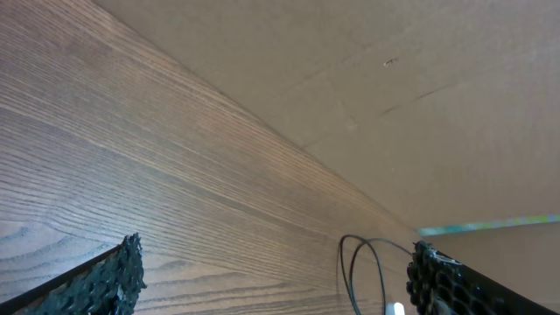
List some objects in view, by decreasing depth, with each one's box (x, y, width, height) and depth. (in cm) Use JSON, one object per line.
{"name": "brown cardboard box", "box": [426, 223, 134, 89], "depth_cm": 84.0}
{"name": "black cable", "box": [339, 234, 73, 81], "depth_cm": 56.8}
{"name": "brown cardboard box", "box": [95, 0, 465, 228], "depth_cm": 47.4}

